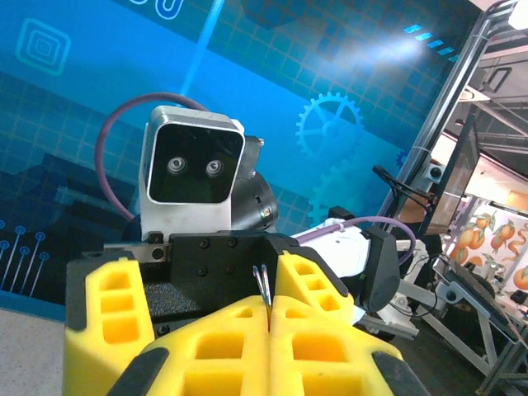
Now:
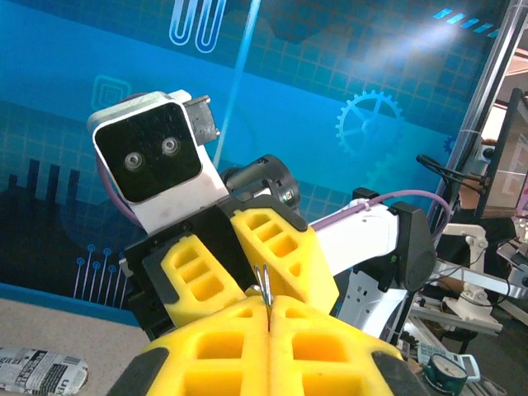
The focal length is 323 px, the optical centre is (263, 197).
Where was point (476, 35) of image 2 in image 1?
[439, 57]
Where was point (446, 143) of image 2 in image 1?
[399, 156]
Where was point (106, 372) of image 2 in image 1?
[0, 376]
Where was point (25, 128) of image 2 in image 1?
out of view
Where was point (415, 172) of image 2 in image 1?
[368, 181]
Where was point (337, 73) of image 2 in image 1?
[305, 68]
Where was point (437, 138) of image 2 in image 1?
[391, 150]
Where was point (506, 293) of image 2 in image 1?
[432, 305]
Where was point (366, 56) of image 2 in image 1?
[336, 57]
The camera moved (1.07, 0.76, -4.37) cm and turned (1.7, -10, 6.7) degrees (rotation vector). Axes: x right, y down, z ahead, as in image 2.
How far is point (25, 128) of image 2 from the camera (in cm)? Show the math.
In image 1: out of view, so can't triangulate
Depth by eye ≈ 67.1 cm
